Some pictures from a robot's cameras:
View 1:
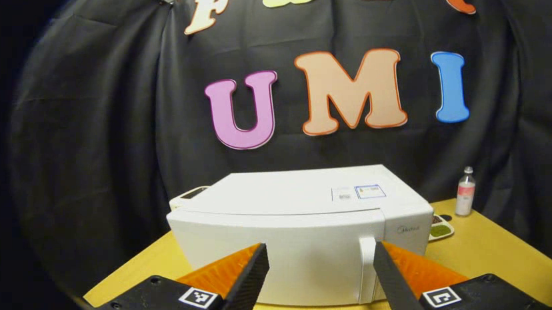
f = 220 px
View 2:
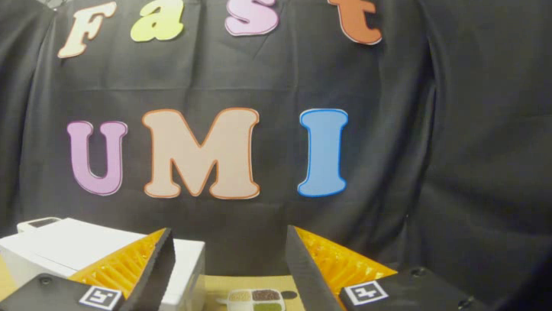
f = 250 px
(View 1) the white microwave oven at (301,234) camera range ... 24.4 cm
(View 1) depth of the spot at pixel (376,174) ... 38.4 cm
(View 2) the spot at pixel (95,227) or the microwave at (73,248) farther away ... the spot at pixel (95,227)
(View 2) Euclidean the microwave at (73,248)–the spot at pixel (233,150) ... 54.9 cm
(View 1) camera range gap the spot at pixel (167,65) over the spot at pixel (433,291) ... 73.9 cm
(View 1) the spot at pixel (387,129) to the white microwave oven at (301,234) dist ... 53.9 cm
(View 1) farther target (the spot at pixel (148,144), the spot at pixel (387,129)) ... the spot at pixel (148,144)
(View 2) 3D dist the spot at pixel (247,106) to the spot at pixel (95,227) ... 60.7 cm
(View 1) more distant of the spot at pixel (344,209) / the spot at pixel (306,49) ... the spot at pixel (306,49)
